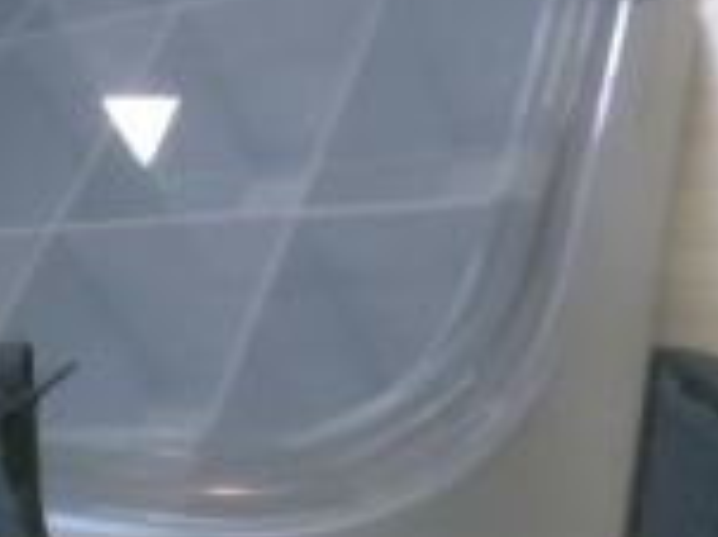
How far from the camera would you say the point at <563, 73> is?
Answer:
Roughly 17 cm from the viewpoint.
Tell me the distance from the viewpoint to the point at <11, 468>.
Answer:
I'd estimate 8 cm.
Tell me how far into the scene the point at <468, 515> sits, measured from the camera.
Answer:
The camera is 15 cm from the point at <468, 515>.
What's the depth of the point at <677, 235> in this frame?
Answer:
25 cm from the camera.
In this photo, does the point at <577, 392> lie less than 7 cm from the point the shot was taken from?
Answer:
no
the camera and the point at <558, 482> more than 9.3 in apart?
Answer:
no
